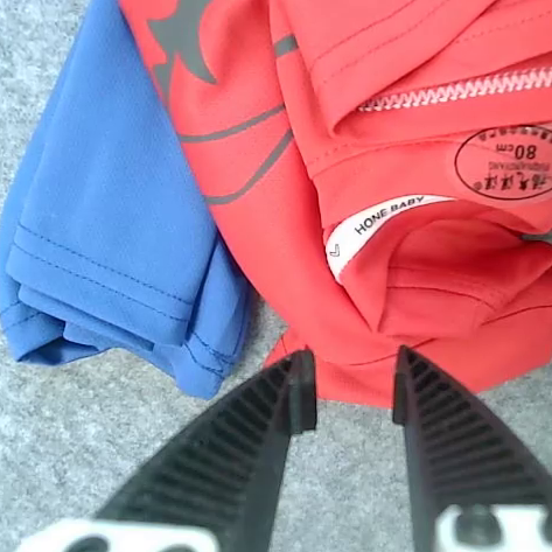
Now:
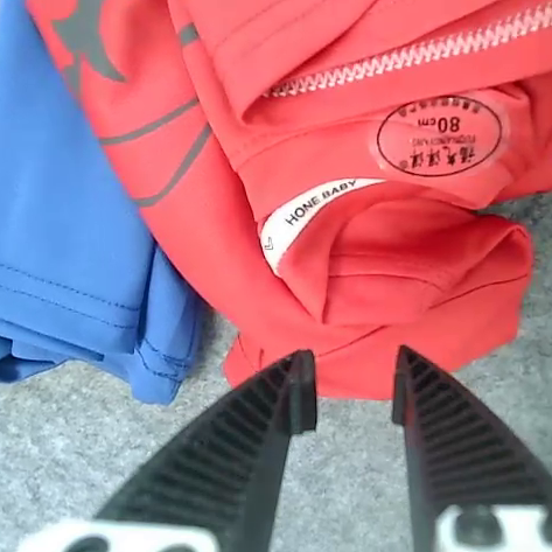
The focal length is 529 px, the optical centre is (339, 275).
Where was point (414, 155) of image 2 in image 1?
[489, 178]
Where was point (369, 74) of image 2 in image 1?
[452, 98]
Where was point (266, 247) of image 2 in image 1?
[332, 254]
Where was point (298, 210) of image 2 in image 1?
[367, 221]
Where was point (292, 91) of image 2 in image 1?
[377, 108]
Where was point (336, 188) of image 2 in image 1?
[404, 202]
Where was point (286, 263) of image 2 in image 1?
[349, 271]
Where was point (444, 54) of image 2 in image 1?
[526, 85]
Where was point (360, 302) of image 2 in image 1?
[413, 315]
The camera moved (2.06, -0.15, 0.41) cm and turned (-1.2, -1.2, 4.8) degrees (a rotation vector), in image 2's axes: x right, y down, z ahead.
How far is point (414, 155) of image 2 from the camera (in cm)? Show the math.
Same point in image 1: (489, 178)
Lens distortion: small
Corrected for the turn = (489, 178) rotated by (1.2, 1.2, -4.8) degrees = (492, 153)
Shift in x = 492 - 414 = 78 px
Pixels from centre = 492 - 339 = 153 px
Depth = (focal length · move right - pixels from centre · move ahead) / shift = (529 · 2.06 - 153 · 0.41) / 78 = (1089.74 - 62.73) / 78 = 1027.01 / 78 = 13.2 cm
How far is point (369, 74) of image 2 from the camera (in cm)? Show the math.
Same point in image 1: (452, 98)
Lens distortion: small
Corrected for the turn = (452, 98) rotated by (1.2, 1.2, -4.8) degrees = (449, 75)
Shift in x = 449 - 369 = 80 px
Pixels from centre = 449 - 339 = 110 px
Depth = (focal length · move right - pixels from centre · move ahead) / shift = (529 · 2.06 - 110 · 0.41) / 80 = (1089.74 - 45.1) / 80 = 1044.64 / 80 = 13.1 cm
